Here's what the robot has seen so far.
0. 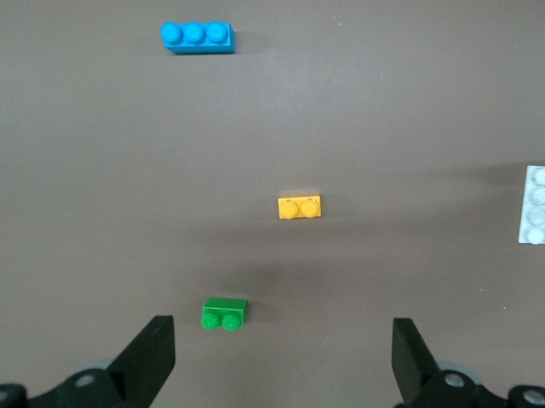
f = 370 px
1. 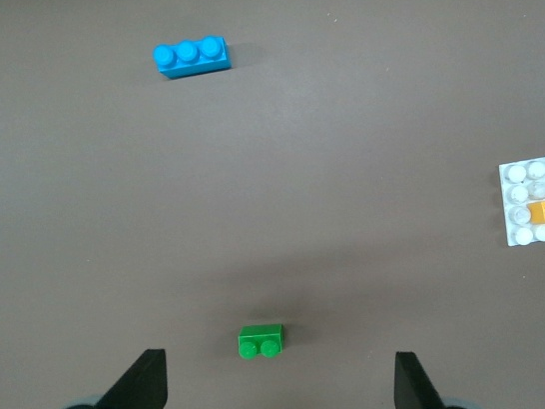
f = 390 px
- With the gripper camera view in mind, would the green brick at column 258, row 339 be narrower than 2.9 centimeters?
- No
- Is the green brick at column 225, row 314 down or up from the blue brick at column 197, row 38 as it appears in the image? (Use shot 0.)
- Down
